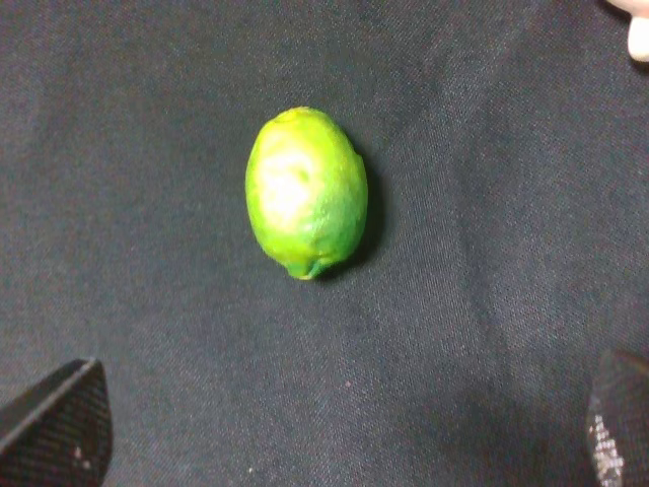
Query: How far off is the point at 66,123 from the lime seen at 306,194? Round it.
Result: 17 cm
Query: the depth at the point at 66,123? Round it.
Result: 37 cm
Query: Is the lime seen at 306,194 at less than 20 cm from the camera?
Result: No
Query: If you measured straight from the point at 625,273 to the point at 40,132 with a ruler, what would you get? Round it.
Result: 34 cm
